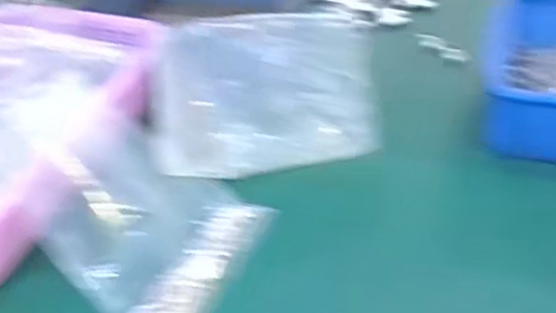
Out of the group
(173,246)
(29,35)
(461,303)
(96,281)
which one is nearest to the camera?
(96,281)

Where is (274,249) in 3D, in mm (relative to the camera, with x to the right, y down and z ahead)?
(-3, 81, 493)

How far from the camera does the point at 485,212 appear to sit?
47.8 cm

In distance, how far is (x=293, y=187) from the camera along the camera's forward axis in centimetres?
49.8

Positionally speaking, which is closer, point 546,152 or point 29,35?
point 546,152

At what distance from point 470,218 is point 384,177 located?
7.9 cm

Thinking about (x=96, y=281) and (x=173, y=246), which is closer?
(x=96, y=281)

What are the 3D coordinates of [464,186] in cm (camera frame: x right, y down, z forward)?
(16.0, 2.6, 48.6)

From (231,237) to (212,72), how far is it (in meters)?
0.136

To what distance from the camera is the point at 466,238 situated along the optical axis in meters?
0.478

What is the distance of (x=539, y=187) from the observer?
0.465 m

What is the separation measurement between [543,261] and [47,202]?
0.376 metres

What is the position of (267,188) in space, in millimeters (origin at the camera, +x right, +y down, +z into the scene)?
(-9, 28, 493)

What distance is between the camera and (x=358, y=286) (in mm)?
490

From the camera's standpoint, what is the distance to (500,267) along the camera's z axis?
1.510ft

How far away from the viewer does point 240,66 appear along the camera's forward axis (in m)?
0.473

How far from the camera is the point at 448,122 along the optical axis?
49.8 cm

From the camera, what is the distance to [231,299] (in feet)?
1.548

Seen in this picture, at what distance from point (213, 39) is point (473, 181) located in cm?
25.1

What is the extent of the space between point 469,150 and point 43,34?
16.17 inches

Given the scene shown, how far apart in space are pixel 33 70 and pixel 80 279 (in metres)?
0.227

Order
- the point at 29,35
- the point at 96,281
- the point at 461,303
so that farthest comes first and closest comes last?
the point at 29,35 → the point at 461,303 → the point at 96,281
